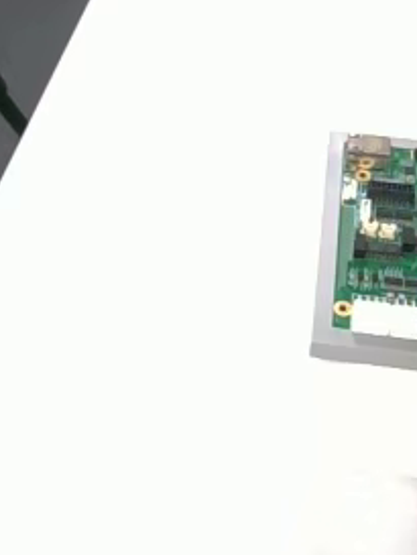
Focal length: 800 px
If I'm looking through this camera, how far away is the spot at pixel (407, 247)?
Around 432 millimetres
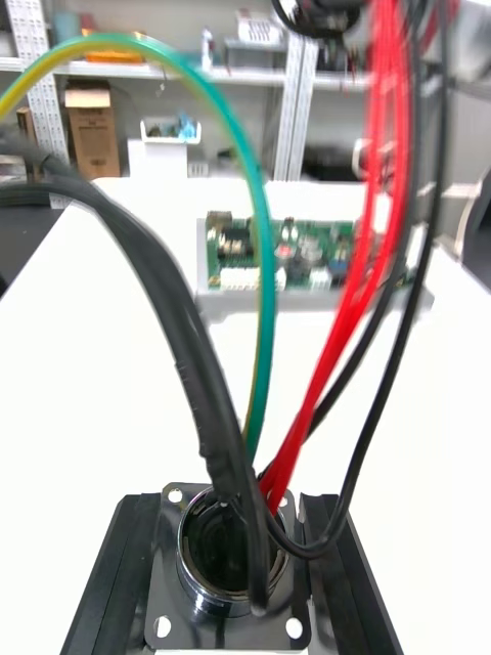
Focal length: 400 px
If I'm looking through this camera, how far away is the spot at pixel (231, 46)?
Around 2147 millimetres
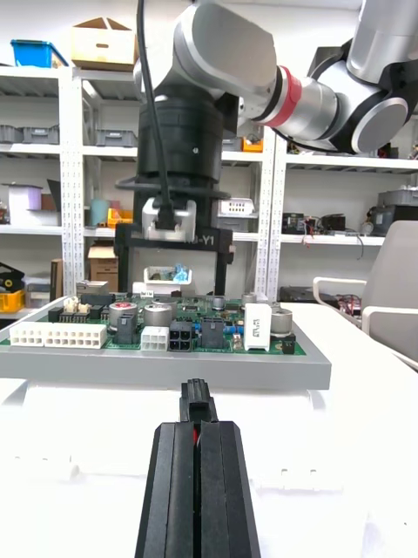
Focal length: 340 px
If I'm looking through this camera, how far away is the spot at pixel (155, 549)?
Around 68 millimetres
